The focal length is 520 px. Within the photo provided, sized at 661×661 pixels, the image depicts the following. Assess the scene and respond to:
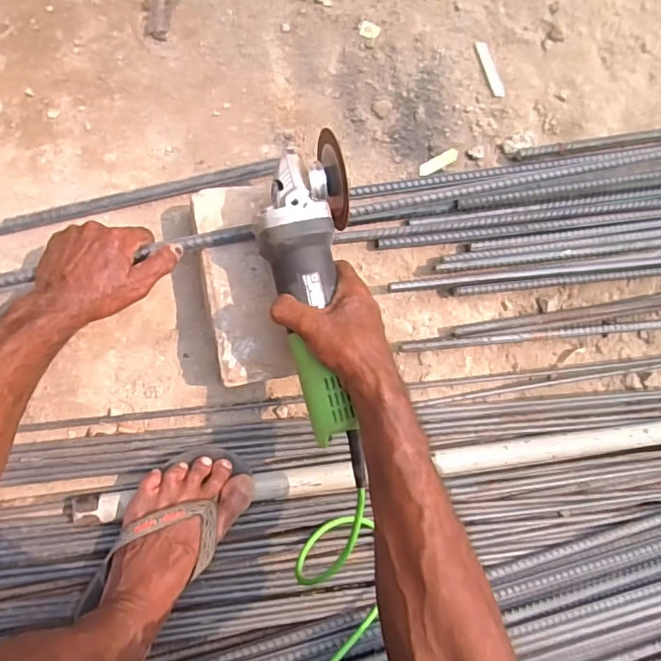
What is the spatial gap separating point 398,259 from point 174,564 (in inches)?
17.05

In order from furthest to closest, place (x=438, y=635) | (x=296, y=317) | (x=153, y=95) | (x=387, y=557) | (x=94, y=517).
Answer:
(x=153, y=95) > (x=94, y=517) > (x=296, y=317) > (x=387, y=557) > (x=438, y=635)

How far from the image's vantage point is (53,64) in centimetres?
61.4

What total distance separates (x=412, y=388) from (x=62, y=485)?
1.386 feet

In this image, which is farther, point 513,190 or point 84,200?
point 513,190

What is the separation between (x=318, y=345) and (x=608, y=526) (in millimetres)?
503

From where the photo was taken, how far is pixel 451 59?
2.184ft

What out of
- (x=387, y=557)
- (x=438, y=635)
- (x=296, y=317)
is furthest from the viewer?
(x=296, y=317)

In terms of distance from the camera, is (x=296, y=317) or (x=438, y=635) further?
(x=296, y=317)

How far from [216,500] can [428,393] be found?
28.6 cm

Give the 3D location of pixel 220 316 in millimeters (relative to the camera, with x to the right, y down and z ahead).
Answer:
(-114, -14, 541)

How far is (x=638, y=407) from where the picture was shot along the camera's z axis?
72.3 cm

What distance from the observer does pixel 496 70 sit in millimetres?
671

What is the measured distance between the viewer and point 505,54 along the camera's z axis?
67.3cm

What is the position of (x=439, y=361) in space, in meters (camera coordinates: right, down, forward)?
(0.139, 0.039, 0.661)

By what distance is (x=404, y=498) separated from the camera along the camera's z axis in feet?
1.252

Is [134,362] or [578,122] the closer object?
[134,362]

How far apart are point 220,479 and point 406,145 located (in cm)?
46.6

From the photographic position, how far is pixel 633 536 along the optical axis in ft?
2.213

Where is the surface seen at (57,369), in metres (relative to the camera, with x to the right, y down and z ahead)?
(-0.306, 0.044, 0.585)

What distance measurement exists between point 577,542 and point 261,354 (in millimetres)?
471

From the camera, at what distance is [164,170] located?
0.616 m

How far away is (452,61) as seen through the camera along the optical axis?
2.184 ft
